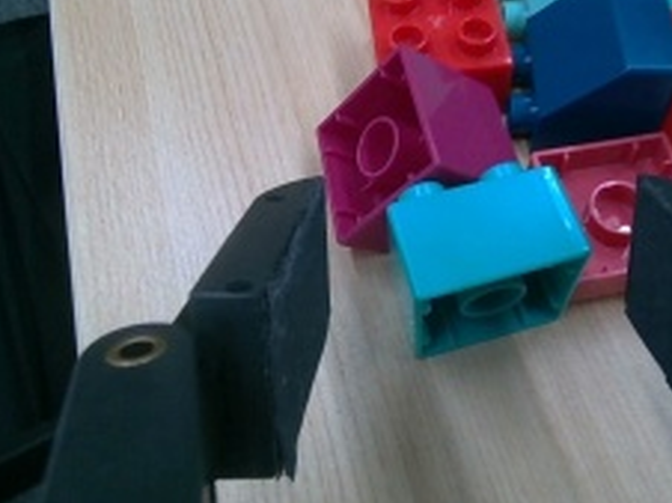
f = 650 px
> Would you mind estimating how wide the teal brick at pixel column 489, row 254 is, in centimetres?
3.1 centimetres.
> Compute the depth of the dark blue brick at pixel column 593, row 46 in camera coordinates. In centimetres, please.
14.3 centimetres.
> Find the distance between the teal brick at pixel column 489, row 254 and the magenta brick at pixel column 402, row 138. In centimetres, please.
3.2 centimetres.
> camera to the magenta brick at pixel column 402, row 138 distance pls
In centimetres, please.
12.8 centimetres.
